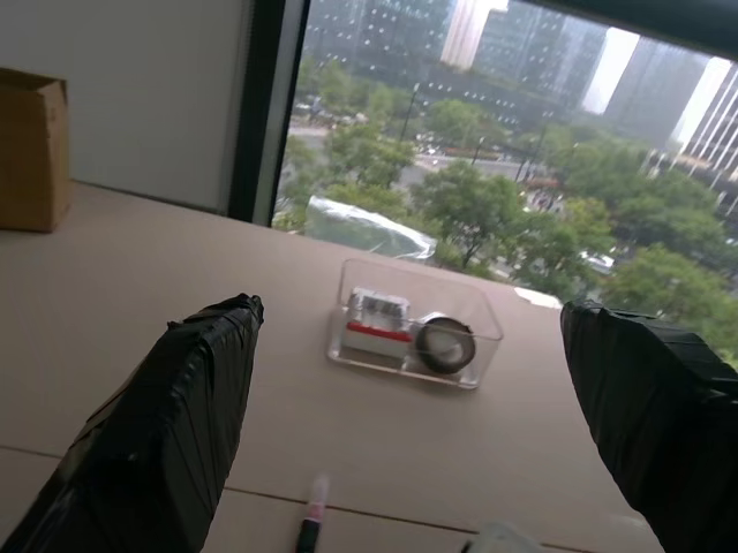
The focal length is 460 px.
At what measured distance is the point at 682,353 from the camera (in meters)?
0.067

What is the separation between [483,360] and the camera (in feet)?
1.534

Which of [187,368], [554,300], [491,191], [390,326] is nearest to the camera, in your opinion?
[187,368]

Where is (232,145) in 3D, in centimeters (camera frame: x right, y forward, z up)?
(-22.0, 77.5, 22.5)

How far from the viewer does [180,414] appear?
2.37 inches

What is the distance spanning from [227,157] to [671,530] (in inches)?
31.61

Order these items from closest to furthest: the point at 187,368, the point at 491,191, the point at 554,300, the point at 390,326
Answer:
the point at 187,368, the point at 390,326, the point at 554,300, the point at 491,191

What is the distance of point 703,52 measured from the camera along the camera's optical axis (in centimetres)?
88.2

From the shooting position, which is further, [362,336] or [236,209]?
[236,209]

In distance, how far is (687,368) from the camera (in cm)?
6.4

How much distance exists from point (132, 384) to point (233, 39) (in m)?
0.797

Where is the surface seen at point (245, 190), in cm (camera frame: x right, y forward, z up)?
(-20.7, 81.2, 15.5)

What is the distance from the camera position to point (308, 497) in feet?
0.964

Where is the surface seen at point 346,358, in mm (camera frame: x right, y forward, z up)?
(-15, 452, -81)

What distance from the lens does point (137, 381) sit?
0.207 ft

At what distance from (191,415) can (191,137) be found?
2.626 ft

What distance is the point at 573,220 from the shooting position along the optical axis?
1046mm

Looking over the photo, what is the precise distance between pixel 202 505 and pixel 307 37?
3.109ft

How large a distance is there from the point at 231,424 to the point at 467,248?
1.026 metres

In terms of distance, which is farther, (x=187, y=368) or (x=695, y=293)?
(x=695, y=293)

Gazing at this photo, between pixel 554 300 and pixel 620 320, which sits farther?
pixel 554 300

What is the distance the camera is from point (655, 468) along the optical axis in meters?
0.068
